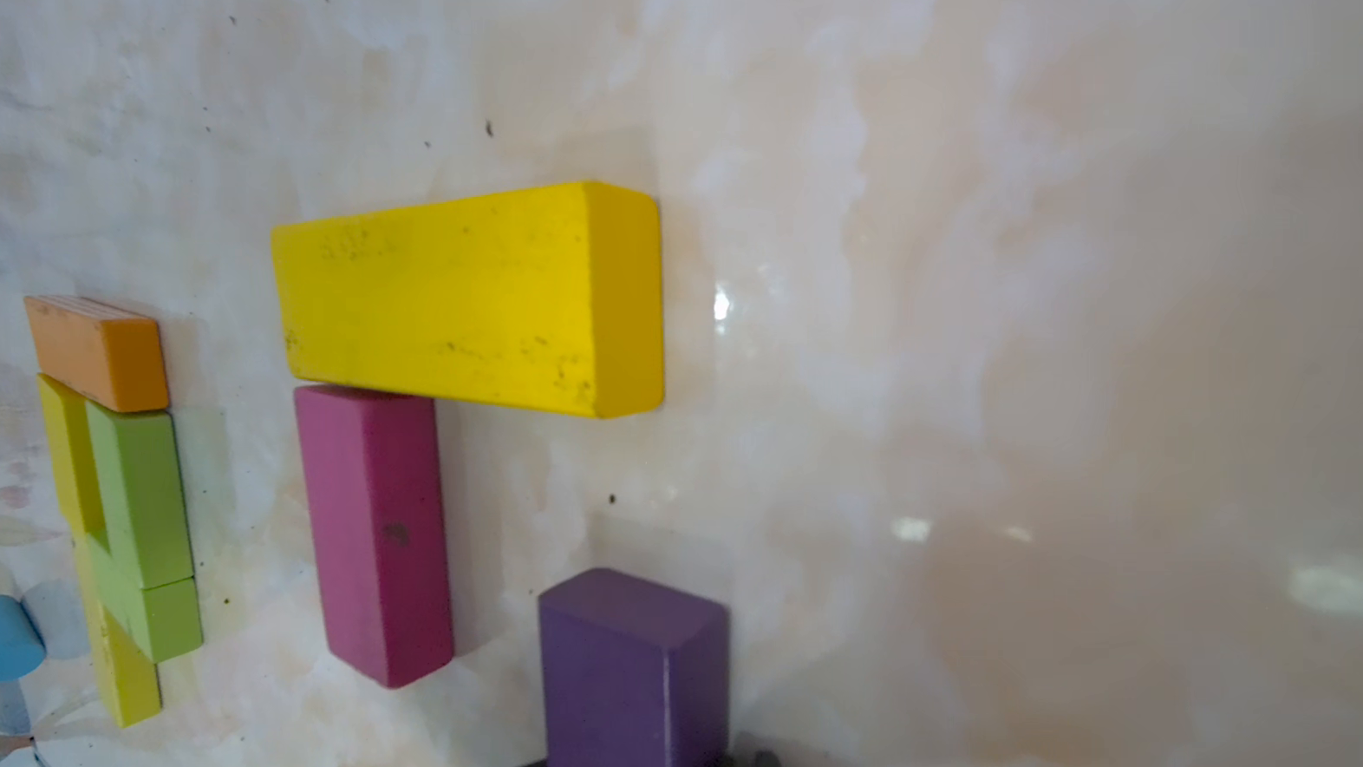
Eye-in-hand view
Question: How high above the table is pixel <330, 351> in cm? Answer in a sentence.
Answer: Its height is 1.7 cm.

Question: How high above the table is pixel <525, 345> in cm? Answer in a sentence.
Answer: Its height is 1.7 cm.

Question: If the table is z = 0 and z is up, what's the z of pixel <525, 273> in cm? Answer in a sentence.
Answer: It's 1.7 cm up.

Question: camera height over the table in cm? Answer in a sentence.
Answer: It's 7.7 cm up.

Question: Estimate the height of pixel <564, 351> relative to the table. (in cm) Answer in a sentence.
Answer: Its height is 1.7 cm.

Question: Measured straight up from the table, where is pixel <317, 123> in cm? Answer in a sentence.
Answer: It's 0.0 cm up.

